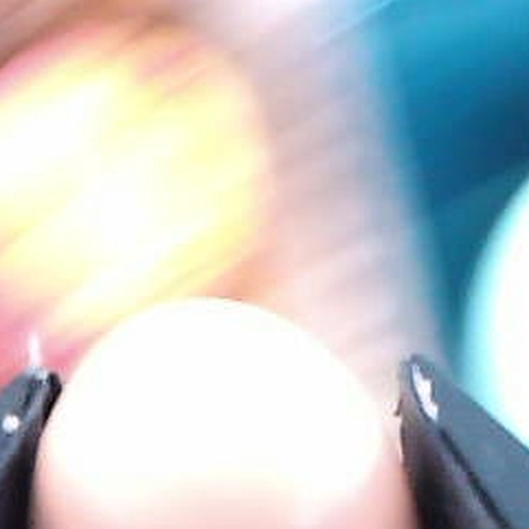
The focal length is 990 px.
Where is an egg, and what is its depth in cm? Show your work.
Position in the image: (224, 508)
Opposite edges: (34, 490), (407, 490)
Size in the image = 407 − 34 = 373 px
Physical size ≈ 3.8 cm
Depth = focal length × physical size ÷ size in the image = 990 × 3.8 ÷ 373 = 10.1 cm
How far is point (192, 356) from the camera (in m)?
0.102
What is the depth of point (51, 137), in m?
0.211
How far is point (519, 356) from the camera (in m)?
0.235
